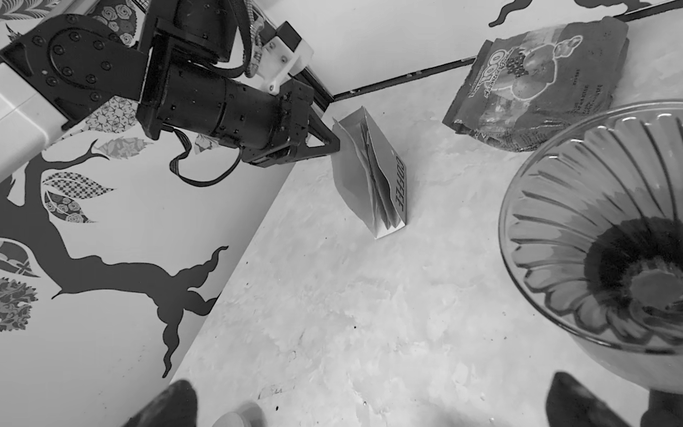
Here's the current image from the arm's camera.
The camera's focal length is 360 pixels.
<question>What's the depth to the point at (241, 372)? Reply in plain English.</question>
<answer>That's 549 mm.</answer>
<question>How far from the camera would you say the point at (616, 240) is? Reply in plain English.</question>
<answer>Roughly 189 mm from the viewpoint.</answer>
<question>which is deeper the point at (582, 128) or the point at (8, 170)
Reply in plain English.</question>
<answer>The point at (8, 170).</answer>
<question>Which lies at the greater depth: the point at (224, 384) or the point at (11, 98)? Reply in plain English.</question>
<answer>The point at (224, 384), by depth.</answer>
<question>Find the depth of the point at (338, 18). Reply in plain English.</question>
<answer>Estimated at 672 mm.</answer>
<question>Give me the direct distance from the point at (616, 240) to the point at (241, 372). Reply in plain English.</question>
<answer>They're about 508 mm apart.</answer>
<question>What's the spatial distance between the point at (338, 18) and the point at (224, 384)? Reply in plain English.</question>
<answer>I get 624 mm.</answer>
